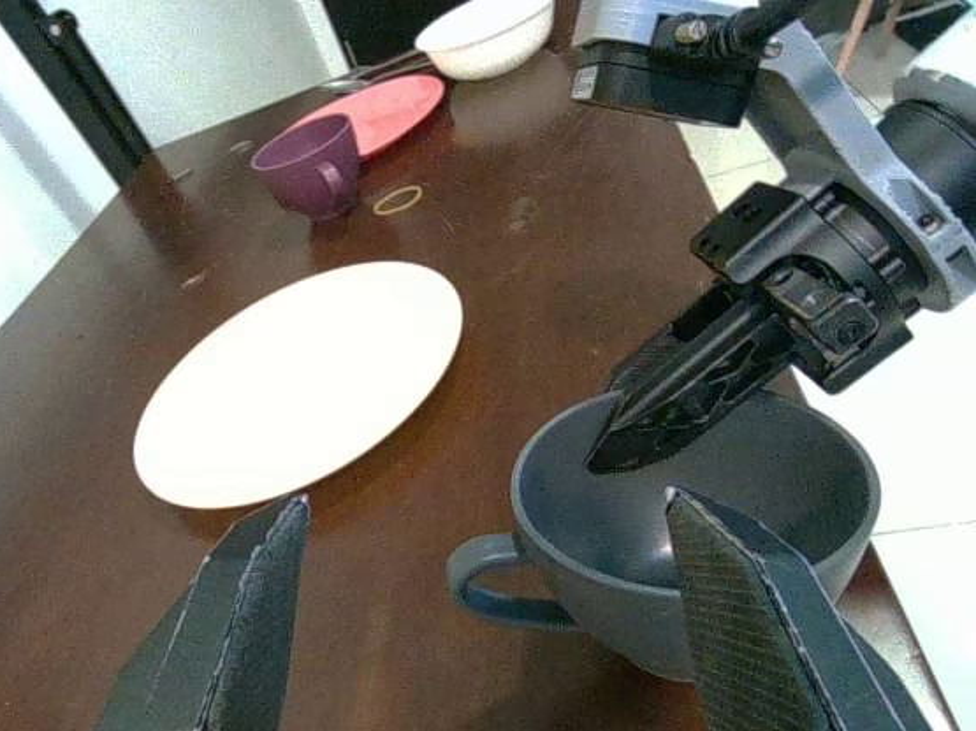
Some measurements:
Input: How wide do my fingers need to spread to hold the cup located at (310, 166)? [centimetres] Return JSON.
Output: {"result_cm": 7.6}
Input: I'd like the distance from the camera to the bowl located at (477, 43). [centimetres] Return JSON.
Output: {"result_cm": 69.6}
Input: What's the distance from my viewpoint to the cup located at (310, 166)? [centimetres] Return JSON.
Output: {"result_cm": 57.0}
